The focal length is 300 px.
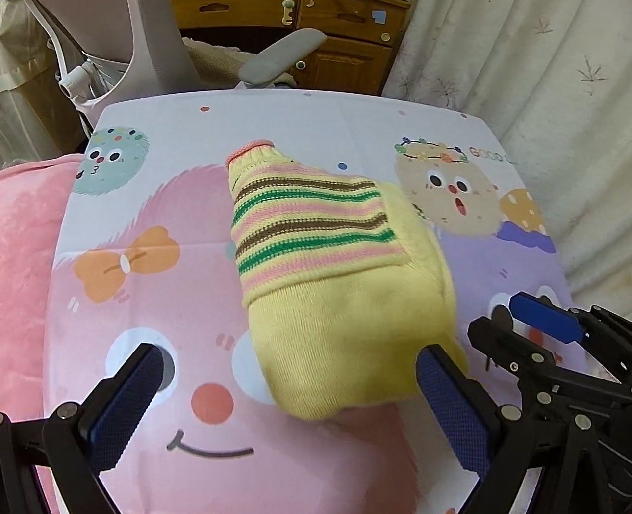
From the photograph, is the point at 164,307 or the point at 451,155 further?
the point at 451,155

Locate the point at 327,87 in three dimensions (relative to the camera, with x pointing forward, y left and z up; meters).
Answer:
(0.957, -0.054, 0.601)

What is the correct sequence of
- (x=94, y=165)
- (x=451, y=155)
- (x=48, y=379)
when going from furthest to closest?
(x=451, y=155), (x=94, y=165), (x=48, y=379)

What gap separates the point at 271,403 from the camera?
0.719ft

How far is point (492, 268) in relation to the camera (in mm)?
326

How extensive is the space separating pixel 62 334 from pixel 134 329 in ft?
0.268

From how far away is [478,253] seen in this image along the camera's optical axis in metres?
0.331

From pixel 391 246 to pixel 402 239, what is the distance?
11 millimetres

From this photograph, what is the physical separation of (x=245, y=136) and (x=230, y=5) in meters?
0.685

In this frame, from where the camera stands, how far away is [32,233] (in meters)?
0.335

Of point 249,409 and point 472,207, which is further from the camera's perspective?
point 472,207

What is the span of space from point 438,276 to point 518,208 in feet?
1.006

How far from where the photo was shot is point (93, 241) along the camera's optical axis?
24.5 cm

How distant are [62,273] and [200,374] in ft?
0.586

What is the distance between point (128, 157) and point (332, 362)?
12.58 inches

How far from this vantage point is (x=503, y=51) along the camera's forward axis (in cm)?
46.0

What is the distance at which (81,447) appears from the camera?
0.048m

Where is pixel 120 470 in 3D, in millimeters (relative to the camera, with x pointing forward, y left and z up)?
(163, 156, -178)

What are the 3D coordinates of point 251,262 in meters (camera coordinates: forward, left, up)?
(0.201, 0.043, -0.004)

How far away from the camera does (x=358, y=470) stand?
8.10 inches

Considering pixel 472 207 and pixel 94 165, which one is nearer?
pixel 94 165

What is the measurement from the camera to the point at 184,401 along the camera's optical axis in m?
0.205

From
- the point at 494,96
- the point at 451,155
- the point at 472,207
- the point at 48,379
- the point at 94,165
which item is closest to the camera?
the point at 48,379
